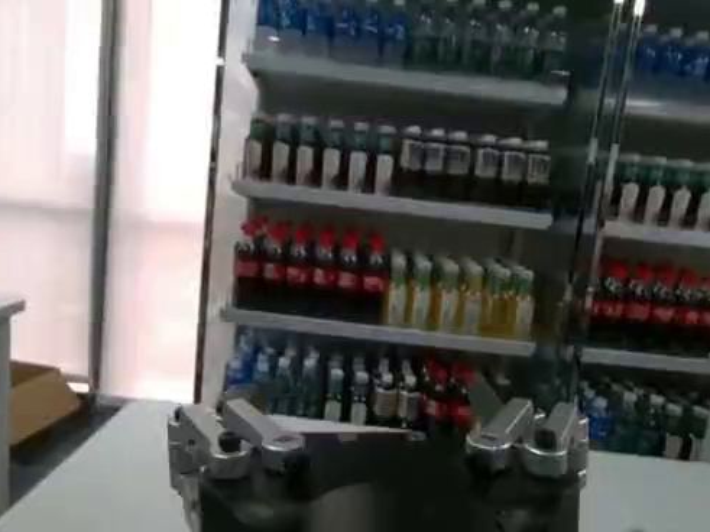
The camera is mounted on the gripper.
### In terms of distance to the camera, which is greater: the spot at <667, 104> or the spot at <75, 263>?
spot at <75, 263>

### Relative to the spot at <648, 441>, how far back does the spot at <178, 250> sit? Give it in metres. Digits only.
0.56

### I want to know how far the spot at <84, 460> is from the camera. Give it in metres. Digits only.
0.45

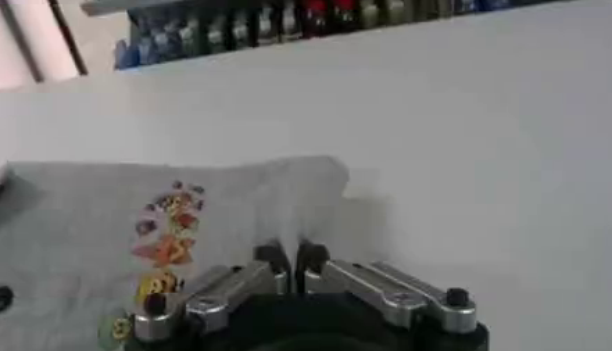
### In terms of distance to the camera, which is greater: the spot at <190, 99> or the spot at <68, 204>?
spot at <190, 99>

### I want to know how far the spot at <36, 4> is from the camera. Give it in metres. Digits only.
1.82

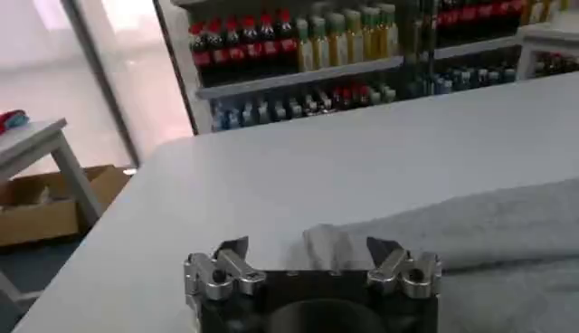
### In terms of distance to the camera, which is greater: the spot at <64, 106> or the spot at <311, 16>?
spot at <64, 106>

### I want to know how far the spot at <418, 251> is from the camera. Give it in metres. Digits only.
0.25

